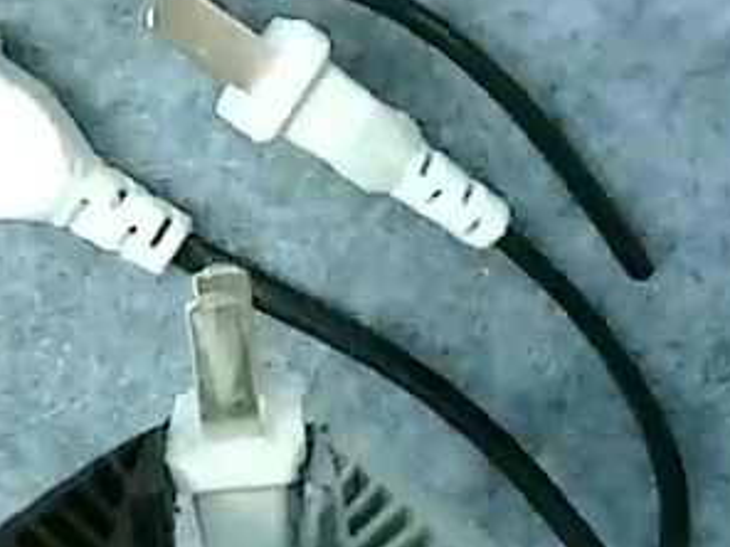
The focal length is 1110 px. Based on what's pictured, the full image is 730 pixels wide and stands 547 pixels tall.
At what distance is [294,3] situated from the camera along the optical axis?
0.14 metres

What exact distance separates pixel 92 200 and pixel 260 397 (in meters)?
0.04

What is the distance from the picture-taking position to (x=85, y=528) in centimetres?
10.9

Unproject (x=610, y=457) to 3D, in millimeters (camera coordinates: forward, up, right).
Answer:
(170, -28, 36)

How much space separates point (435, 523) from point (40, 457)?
0.255ft

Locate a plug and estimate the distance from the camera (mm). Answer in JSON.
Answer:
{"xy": [233, 444], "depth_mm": 125}

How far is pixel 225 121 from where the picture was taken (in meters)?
0.15

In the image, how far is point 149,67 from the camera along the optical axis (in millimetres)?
145

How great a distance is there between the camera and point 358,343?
157 mm

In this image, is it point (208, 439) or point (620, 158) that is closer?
point (208, 439)

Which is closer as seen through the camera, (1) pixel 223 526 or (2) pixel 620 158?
(1) pixel 223 526

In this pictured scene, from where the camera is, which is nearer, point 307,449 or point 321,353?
point 307,449

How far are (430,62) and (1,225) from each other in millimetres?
63

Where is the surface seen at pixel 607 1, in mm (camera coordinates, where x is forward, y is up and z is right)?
(145, 34, 30)

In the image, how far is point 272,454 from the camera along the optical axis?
125 mm

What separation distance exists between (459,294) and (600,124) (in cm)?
3.0

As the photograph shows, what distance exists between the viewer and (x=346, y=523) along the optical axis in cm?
11.5

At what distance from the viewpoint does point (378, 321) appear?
16.0 cm
